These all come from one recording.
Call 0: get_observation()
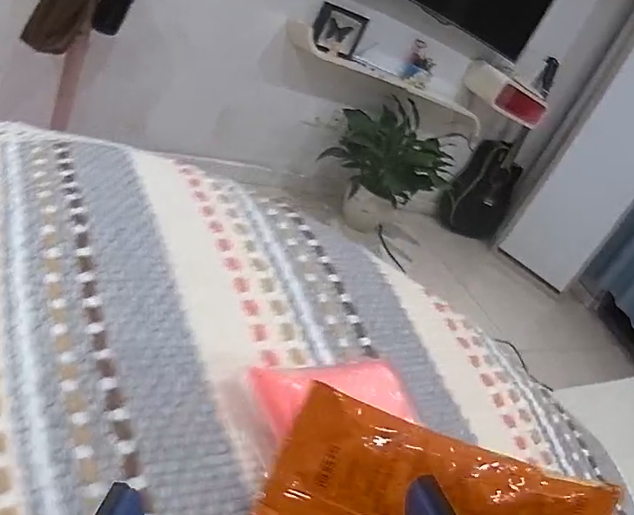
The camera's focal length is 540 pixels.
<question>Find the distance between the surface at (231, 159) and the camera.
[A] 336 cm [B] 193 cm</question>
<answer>[B]</answer>
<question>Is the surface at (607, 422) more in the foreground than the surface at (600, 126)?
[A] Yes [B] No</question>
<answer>[A]</answer>
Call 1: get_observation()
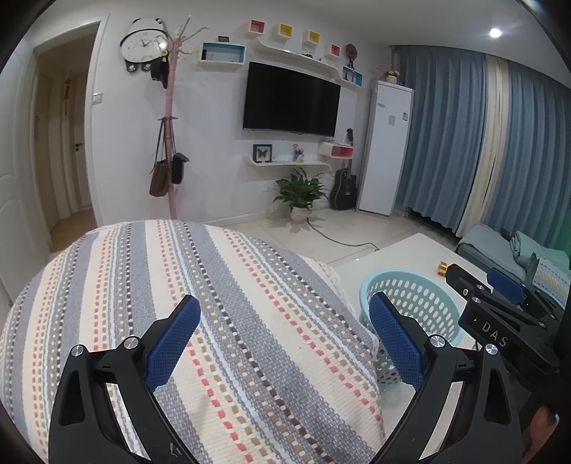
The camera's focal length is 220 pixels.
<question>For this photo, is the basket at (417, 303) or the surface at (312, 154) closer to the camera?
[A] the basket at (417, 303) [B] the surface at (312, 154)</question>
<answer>[A]</answer>
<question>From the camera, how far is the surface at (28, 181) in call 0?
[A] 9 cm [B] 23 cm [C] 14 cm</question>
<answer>[B]</answer>
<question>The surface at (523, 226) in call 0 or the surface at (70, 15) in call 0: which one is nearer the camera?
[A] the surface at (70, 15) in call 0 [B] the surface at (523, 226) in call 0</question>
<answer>[A]</answer>
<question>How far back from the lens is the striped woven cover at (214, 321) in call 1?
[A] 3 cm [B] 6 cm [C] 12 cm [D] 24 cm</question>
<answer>[D]</answer>
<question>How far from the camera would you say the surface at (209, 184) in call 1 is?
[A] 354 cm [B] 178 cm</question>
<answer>[B]</answer>
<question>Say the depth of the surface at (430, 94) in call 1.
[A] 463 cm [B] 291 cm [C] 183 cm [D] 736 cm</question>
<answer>[C]</answer>
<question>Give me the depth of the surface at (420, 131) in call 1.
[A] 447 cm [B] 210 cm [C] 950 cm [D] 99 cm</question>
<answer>[B]</answer>
